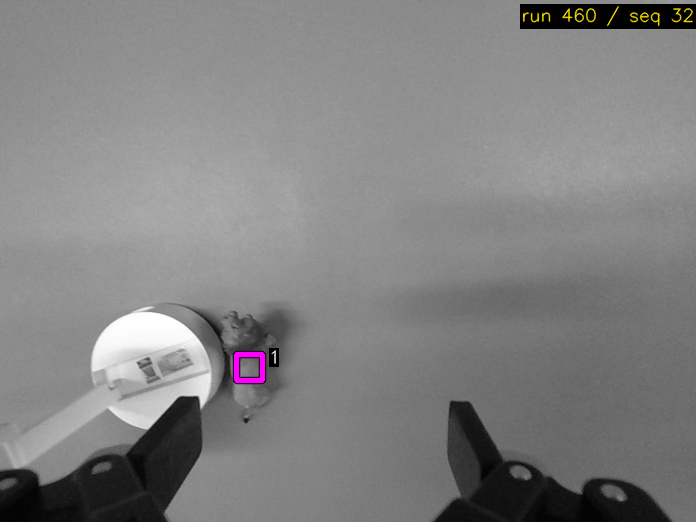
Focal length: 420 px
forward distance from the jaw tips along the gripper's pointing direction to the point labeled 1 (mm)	201
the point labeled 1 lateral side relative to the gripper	left
